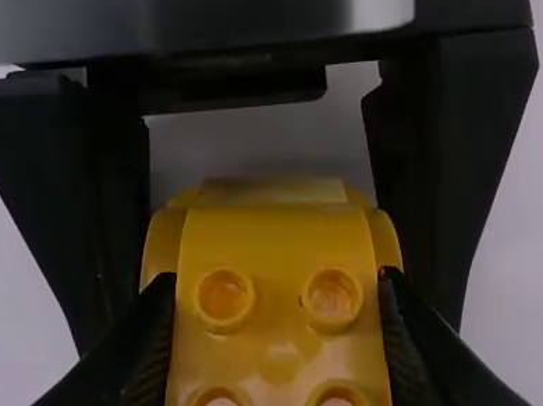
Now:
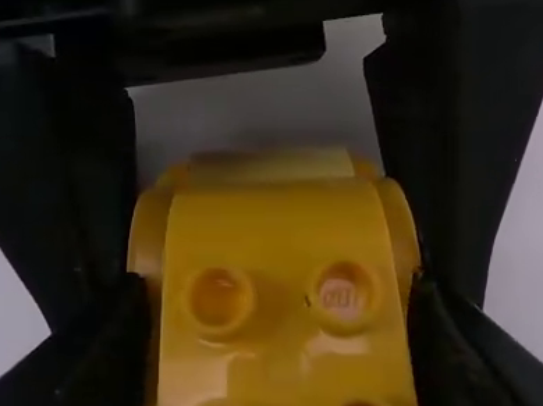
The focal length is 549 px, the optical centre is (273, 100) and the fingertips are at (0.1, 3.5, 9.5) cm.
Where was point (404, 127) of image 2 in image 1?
[393, 160]
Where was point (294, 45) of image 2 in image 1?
[298, 85]
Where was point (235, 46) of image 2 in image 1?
[245, 81]
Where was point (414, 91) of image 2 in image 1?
[401, 127]
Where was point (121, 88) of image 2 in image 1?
[140, 117]
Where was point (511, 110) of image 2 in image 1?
[482, 148]
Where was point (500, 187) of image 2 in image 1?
[477, 215]
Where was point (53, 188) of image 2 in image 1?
[77, 203]
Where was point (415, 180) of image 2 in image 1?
[401, 208]
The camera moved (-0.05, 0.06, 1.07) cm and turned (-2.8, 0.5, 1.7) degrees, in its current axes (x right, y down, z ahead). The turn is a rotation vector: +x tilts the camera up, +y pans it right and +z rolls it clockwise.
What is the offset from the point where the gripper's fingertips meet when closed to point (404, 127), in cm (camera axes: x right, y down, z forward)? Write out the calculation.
In image 1: (393, 160)
Lens distortion: small
With the camera's turn undone = (393, 160) rotated by (2.8, -0.5, -1.7) degrees = (389, 129)
Disparity in x = 389 - 404 = -15 px
Pixels from centre = 389 - 273 = 116 px
Depth = (focal length · move right - pixels from centre · move ahead) / disparity = (549 · (-0.05) - 116 · 1.07) / (-15) = (-27.45 - 124.12) / (-15) = -151.57 / (-15) = 10.1 cm
Right of the camera = (x - centre x) · depth / focal length = (404 - 273) · 10.1 / 549 = 2.4 cm
Down from the camera = (y - centre y) · depth / focal length = (127 - 100) · 10.1 / 549 = 0.5 cm
Offset = (right, down, depth) - fingertips = (2.4, 0.5, 10.1) - (0.1, 3.5, 9.5) = (2.3, -3.0, 0.6) cm
Would the fingertips close on that exact spot? no
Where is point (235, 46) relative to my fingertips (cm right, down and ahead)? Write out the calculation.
In image 1: (245, 81)
Lens distortion: small
With the camera's turn undone = (245, 81) rotated by (2.8, -0.5, -1.7) degrees = (239, 55)
Disparity in y = 55 - 46 = 9 px, too small to triangulate
Depth by eye ≈ 11.8 cm
Right of the camera = (x - centre x) · depth / focal length = (235 - 273) · 11.8 / 549 = -0.8 cm
Down from the camera = (y - centre y) · depth / focal length = (46 - 100) · 11.8 / 549 = -1.2 cm
Offset = (right, down, depth) - fingertips = (-0.8, -1.2, 11.8) - (0.1, 3.5, 9.5) = (-0.9, -4.7, 2.3) cm
Would the fingertips close on that exact spot? no
